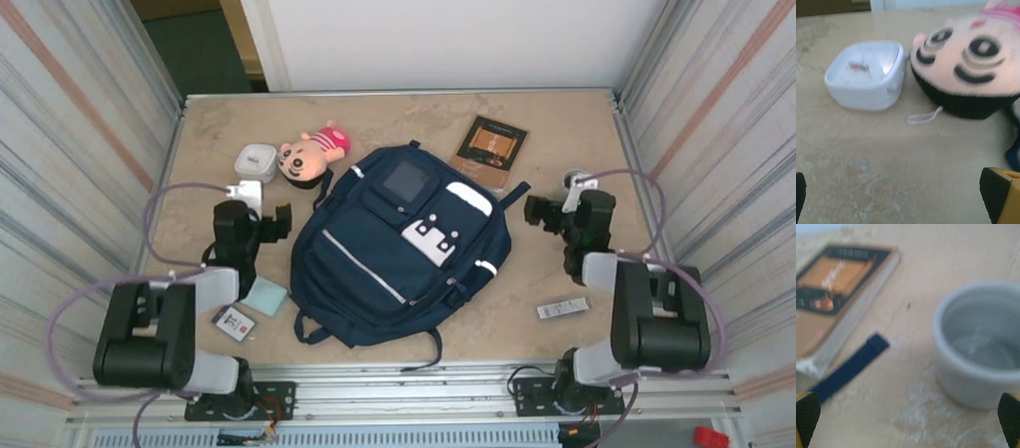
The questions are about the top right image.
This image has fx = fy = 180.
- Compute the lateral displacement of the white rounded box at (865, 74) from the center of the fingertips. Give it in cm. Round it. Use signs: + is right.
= -3
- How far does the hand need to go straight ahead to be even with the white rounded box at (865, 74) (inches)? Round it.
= 6
